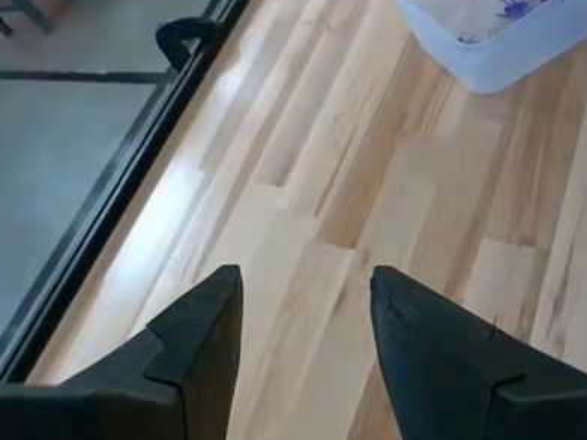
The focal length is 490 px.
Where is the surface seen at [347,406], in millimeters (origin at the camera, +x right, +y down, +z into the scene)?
(36, 126, 335)

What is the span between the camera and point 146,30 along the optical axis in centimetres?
266.5

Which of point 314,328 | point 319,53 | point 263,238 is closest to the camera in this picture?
point 314,328

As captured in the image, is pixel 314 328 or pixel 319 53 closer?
pixel 314 328

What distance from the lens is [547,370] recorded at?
0.07m

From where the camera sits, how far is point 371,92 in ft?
1.54

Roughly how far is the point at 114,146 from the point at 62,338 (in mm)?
1895

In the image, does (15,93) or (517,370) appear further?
(15,93)

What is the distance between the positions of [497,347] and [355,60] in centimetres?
46.9

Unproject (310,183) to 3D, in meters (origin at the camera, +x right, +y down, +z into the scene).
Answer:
(0.014, -0.033, 0.444)

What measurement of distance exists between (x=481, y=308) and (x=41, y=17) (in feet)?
12.32

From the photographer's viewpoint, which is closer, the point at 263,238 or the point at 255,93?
the point at 263,238

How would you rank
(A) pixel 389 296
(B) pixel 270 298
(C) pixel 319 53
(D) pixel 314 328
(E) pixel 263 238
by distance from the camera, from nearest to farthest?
(A) pixel 389 296
(D) pixel 314 328
(B) pixel 270 298
(E) pixel 263 238
(C) pixel 319 53

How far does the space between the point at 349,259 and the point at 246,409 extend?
0.14 m

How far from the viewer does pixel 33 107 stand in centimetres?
277.0

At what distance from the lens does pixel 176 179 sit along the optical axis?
1.717 feet

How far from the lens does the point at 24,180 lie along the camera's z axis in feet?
7.86

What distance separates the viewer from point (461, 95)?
0.42 metres

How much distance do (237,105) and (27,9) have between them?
3397 millimetres

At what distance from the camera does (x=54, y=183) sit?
2.28 meters

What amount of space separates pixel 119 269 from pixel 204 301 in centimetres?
43.9

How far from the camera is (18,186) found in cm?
239.9

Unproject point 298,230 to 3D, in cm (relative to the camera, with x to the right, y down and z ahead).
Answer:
(0.3, 0.9, 42.4)
